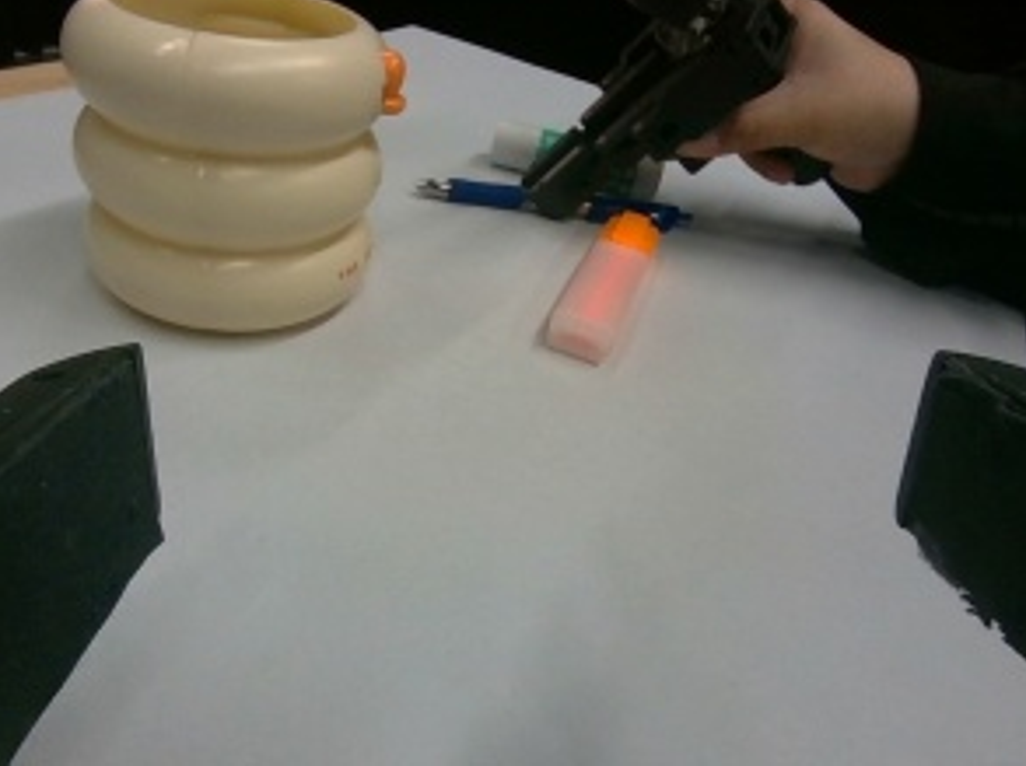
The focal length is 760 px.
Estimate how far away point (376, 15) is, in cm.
148.5
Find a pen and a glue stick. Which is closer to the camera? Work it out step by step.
Pen: pixel (474, 194), depth ≈ 38.9 cm
Glue stick: pixel (593, 309), depth ≈ 29.6 cm
Comparison: 29.6 < 38.9
Closer: glue stick
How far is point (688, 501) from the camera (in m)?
0.235
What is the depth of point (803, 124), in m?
0.343
